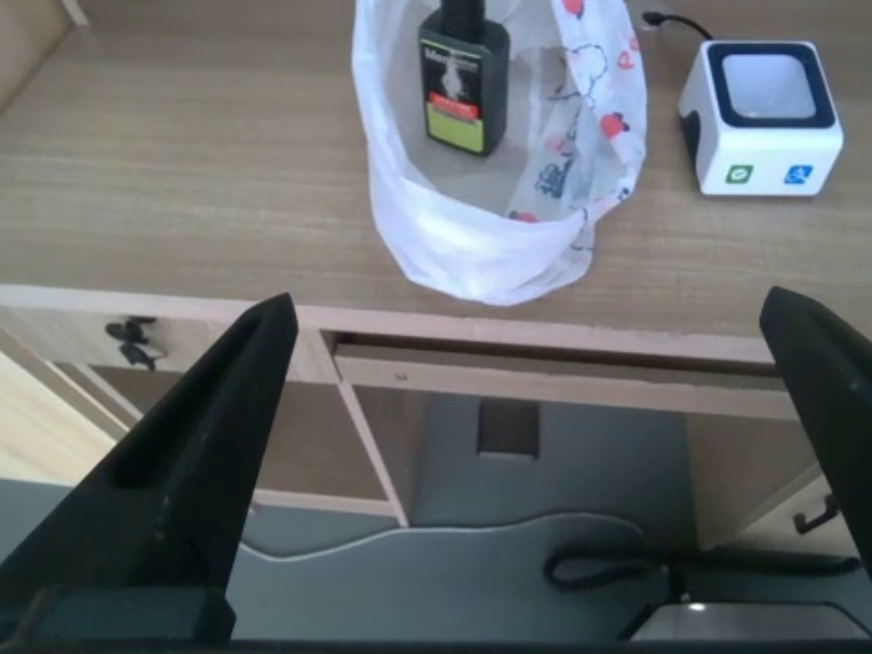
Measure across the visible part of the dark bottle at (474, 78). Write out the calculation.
True size ≈ 6.4 cm
Endpoints: (422, 78), (507, 78)
Size in pixels = 507 − 422 = 85 px
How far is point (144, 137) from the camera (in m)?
0.51
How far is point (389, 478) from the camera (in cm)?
81.4
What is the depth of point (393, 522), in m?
1.04
